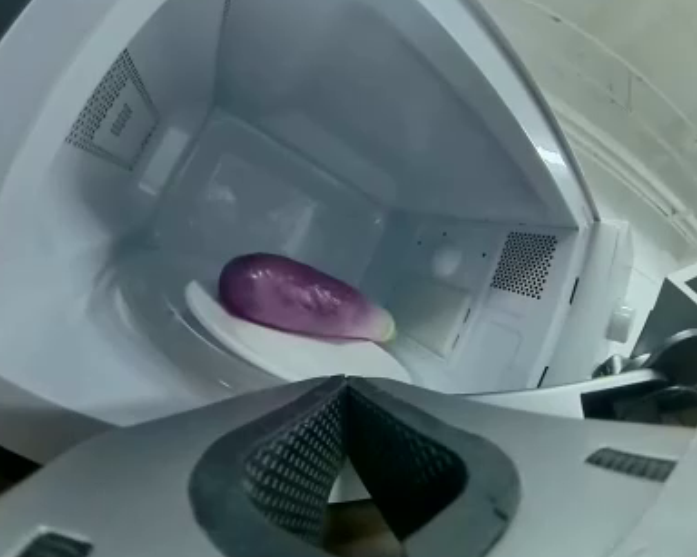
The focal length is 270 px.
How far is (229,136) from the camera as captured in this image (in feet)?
0.860

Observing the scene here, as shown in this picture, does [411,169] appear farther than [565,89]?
No

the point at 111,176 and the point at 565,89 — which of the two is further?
the point at 565,89

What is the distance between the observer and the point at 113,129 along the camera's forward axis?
120mm

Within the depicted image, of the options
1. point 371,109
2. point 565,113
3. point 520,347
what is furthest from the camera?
point 565,113

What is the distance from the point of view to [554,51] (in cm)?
152.2

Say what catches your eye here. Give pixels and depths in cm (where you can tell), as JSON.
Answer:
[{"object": "purple eggplant", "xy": [294, 293], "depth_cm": 16.3}, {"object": "white plate", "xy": [302, 358]}]

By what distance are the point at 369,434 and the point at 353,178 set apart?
283 mm

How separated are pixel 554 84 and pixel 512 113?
2.942 meters

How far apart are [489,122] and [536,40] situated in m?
2.796

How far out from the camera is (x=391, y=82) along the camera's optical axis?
127 millimetres

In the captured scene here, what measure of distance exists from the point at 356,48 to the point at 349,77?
2.8 cm

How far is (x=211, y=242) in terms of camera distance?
0.922ft

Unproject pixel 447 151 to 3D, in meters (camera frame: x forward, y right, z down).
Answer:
(0.174, 0.071, -0.089)

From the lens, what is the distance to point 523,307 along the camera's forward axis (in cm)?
19.9

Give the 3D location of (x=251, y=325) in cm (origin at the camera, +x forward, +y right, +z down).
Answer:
(15.2, -5.5, 2.8)

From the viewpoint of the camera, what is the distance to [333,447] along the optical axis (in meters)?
0.096

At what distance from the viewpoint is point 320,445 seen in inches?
3.48
